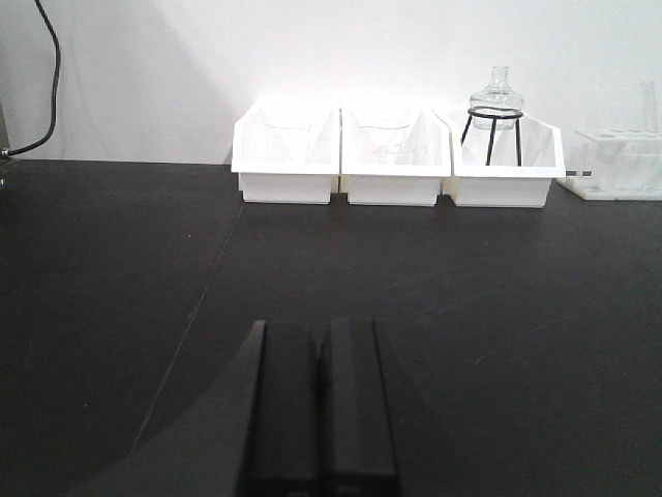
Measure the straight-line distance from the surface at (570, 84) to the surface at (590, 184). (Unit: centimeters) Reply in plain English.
The distance separating the surface at (570, 84) and the surface at (590, 184) is roughly 19.0cm.
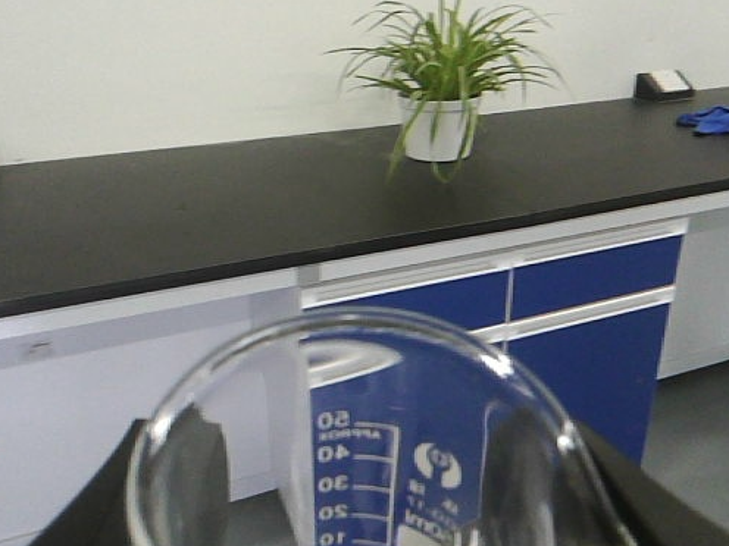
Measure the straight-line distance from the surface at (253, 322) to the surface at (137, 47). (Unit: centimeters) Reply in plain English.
The distance separating the surface at (253, 322) and the surface at (137, 47) is roughly 61.3cm.
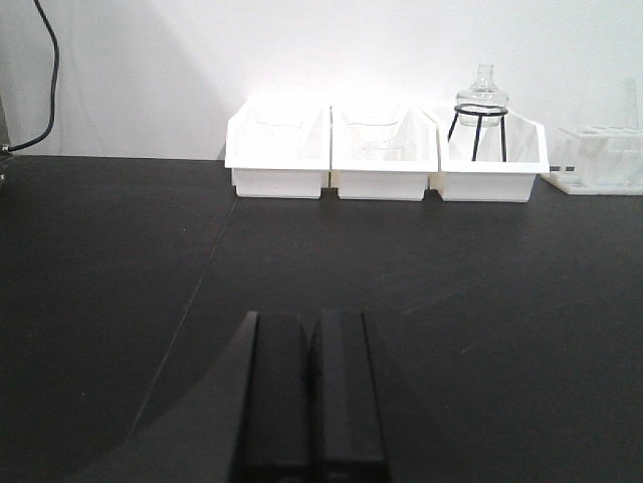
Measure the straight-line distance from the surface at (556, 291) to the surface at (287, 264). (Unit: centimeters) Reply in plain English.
The distance separating the surface at (556, 291) and the surface at (287, 264) is roughly 27.9cm.
